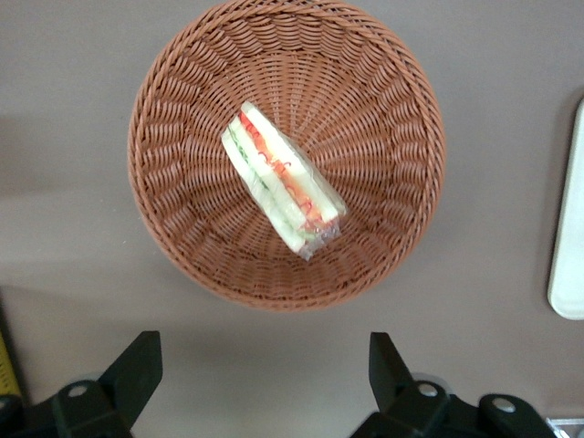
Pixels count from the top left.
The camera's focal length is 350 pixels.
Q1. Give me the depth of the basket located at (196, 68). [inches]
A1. ~12.7 in.

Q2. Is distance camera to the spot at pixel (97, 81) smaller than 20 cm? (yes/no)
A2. No.

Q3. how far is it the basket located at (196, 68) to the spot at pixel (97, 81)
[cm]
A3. ~11.7 cm.

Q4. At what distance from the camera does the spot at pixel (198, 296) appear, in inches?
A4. ~16.9 in.

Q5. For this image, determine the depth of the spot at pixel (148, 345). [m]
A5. ~0.135 m.

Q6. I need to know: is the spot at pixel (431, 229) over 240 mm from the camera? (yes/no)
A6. Yes.

